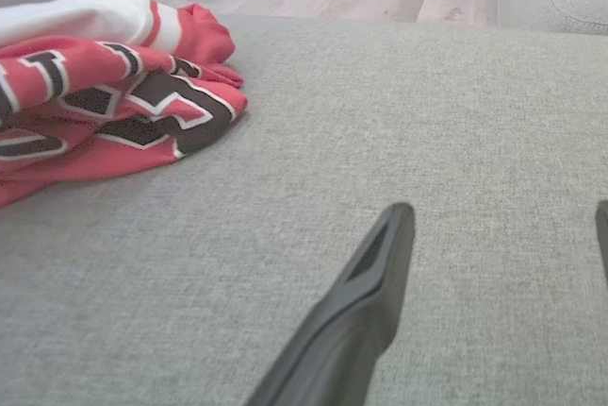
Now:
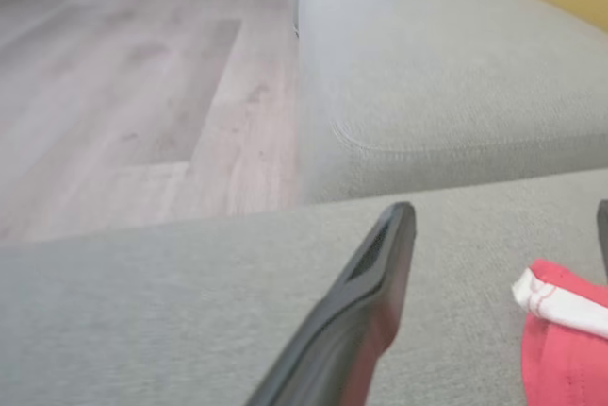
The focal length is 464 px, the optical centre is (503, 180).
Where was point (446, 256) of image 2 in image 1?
out of view
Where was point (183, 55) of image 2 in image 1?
out of view
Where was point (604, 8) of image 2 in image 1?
out of view
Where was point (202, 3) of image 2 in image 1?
out of view
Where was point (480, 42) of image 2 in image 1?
out of view
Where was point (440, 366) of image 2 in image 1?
out of view
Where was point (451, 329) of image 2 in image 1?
out of view
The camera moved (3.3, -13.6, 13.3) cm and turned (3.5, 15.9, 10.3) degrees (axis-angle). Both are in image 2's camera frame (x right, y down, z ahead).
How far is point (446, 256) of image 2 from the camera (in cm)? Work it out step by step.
Same point in image 1: out of view, so can't triangulate
Estimated depth ≈ 26.1 cm
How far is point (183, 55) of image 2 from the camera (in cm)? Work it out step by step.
Same point in image 1: out of view, so can't triangulate
Estimated depth ≈ 152.3 cm
